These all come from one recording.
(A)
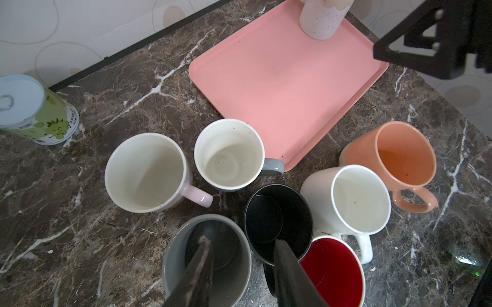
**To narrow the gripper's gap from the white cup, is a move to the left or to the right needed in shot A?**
left

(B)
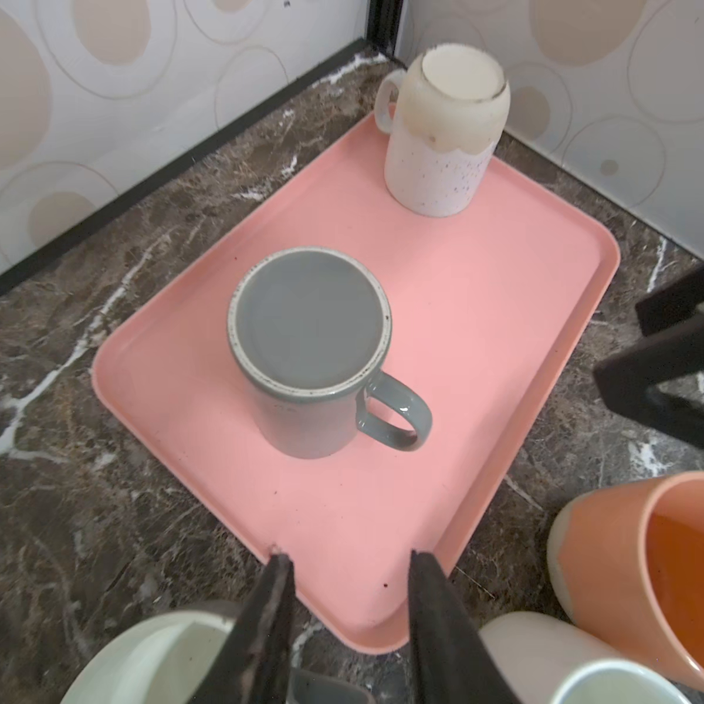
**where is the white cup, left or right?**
right

